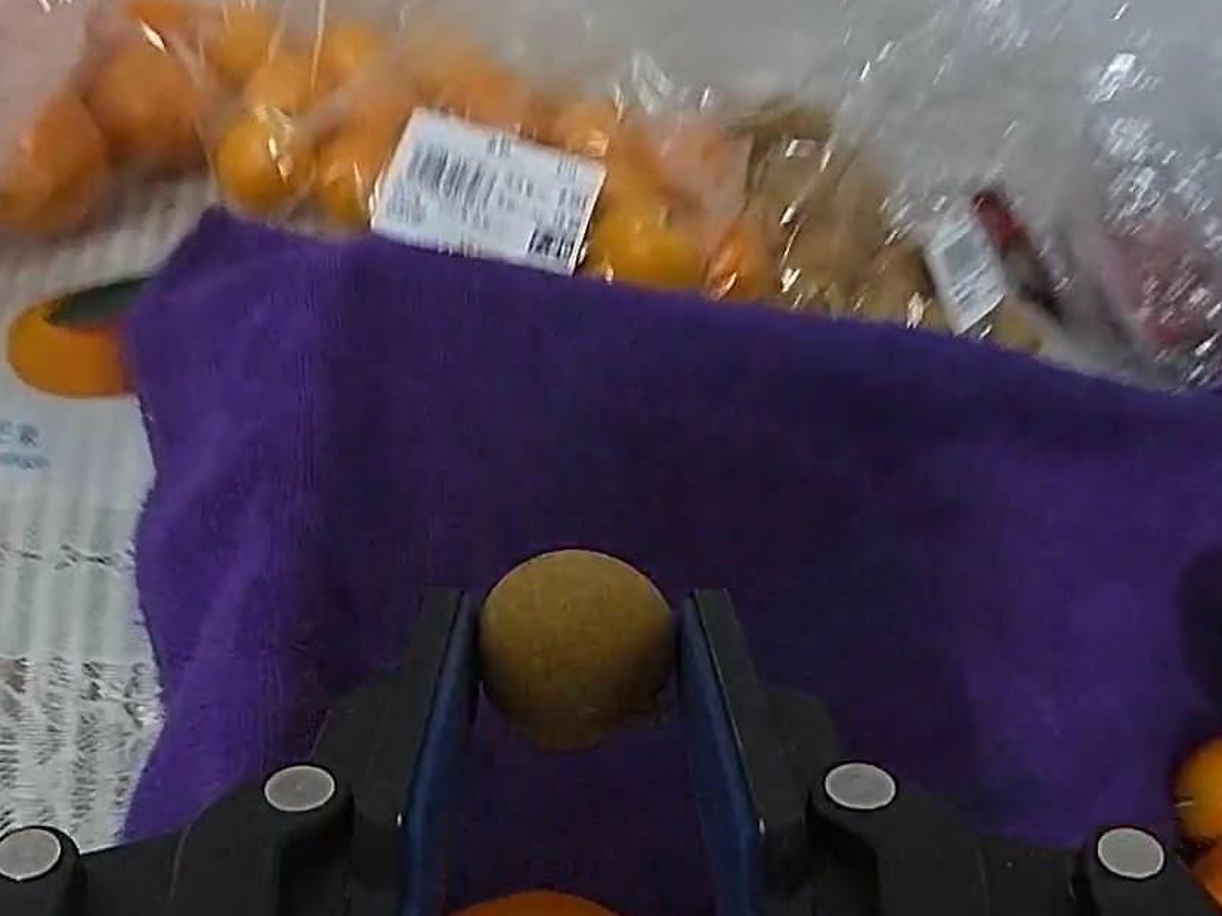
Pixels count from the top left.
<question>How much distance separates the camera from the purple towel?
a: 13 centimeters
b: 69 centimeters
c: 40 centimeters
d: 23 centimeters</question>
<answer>d</answer>
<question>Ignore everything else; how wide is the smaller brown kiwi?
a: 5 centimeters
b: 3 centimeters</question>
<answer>b</answer>
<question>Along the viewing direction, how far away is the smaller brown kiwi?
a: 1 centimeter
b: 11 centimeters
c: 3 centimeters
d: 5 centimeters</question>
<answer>b</answer>
